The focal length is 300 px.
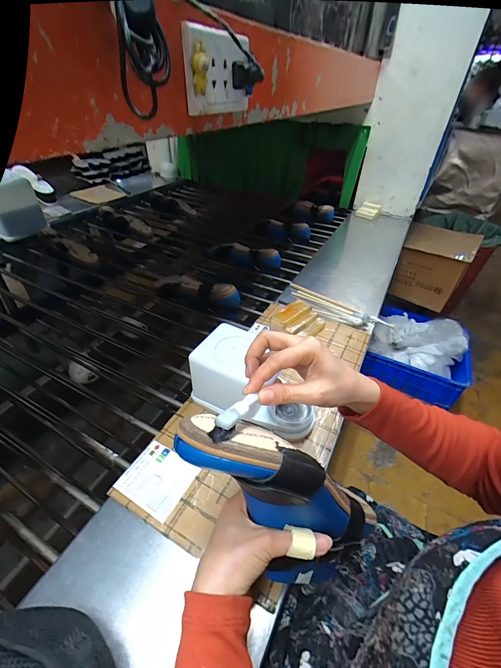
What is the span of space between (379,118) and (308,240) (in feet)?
1.71

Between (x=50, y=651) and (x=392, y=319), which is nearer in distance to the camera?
(x=50, y=651)

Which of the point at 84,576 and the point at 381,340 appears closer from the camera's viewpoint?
the point at 84,576

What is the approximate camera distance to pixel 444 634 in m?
0.14

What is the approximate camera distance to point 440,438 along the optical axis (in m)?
0.32

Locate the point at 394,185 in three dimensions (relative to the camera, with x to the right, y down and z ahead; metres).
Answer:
(0.581, -0.602, 1.193)

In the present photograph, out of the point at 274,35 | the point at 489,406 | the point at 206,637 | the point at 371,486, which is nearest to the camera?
the point at 206,637

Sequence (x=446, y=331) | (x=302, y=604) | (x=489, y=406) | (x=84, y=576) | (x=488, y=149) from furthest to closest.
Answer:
(x=488, y=149)
(x=489, y=406)
(x=446, y=331)
(x=302, y=604)
(x=84, y=576)

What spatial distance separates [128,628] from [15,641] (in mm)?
106

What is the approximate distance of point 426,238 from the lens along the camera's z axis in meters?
1.38

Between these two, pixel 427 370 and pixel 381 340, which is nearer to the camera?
pixel 427 370

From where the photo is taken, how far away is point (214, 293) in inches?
28.61

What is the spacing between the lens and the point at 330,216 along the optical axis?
1.28 m

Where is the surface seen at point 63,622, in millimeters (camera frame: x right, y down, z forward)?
(-167, 257, 264)

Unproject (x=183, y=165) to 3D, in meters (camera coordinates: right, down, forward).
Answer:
(-0.371, -0.933, 1.636)

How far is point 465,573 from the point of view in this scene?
0.17 metres

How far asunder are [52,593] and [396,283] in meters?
1.57

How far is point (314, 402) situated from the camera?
275mm

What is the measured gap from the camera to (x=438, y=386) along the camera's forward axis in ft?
4.08

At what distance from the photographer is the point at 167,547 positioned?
1.116 ft

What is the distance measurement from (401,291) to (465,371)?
0.46 m

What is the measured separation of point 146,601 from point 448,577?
29.7cm

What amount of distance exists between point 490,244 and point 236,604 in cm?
216.2
